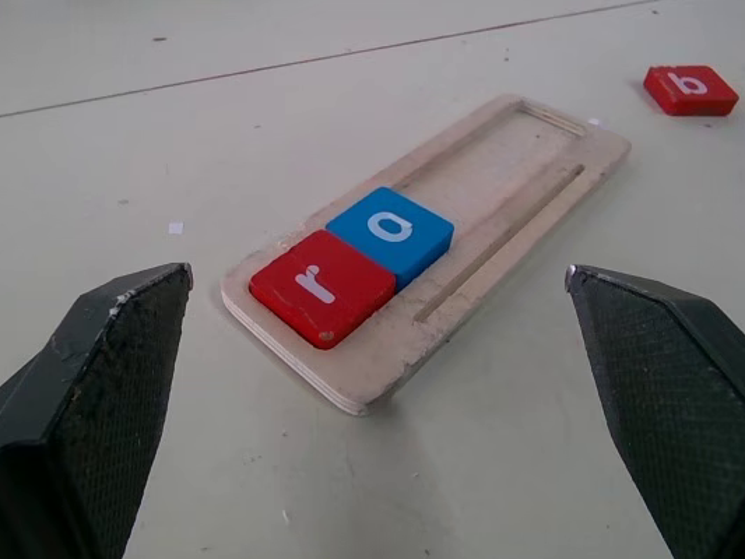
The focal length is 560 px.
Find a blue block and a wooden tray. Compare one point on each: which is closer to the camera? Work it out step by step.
Blue block: at (387, 227), depth ≈ 16.8 cm
Wooden tray: at (508, 171), depth ≈ 20.2 cm
Depths: 16.8 < 20.2
Closer: blue block
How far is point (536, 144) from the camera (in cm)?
21.5
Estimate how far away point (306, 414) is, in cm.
13.1
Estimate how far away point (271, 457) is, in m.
0.123
